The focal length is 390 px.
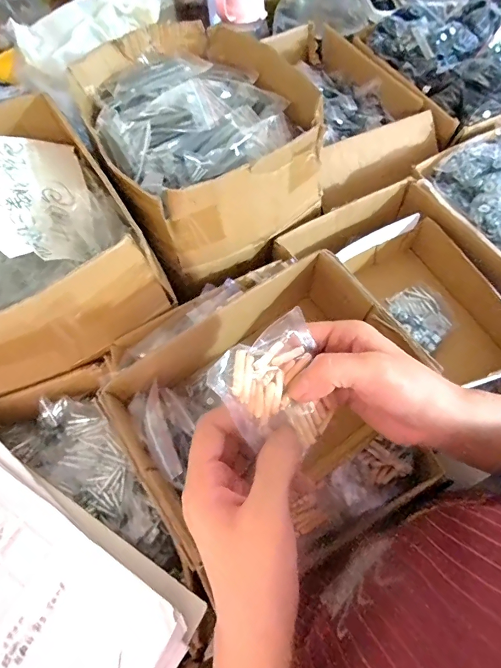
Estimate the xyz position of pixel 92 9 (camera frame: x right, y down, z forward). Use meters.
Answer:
(-0.286, -0.588, 0.702)

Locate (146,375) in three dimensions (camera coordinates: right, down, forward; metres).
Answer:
(-0.097, 0.039, 0.360)

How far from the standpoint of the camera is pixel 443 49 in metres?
0.65

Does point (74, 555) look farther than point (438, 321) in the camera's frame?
No

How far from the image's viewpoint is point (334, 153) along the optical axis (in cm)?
61.9

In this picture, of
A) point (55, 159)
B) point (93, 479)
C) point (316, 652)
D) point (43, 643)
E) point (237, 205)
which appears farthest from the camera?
point (55, 159)

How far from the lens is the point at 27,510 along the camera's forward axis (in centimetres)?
36.9

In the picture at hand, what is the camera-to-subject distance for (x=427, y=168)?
580mm

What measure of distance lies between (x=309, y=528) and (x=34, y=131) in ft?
1.97

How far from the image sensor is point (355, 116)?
707mm

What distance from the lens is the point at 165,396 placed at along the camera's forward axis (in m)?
0.37

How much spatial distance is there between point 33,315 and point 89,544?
21.6 cm

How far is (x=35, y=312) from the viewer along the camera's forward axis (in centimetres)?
36.4

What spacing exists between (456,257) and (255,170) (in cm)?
29.4

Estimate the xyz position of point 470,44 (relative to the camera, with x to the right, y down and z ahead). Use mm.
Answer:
(377, -495, 663)

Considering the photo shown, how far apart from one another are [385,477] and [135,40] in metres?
0.70

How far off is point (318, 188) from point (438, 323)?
9.85 inches

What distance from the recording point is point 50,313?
373 mm

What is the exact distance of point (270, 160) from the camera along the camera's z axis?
0.44 m

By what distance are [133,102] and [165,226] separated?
243mm

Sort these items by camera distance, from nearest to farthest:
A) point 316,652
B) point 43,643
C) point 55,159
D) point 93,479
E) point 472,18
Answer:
point 316,652 → point 43,643 → point 93,479 → point 55,159 → point 472,18

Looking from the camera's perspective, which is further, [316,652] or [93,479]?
[93,479]
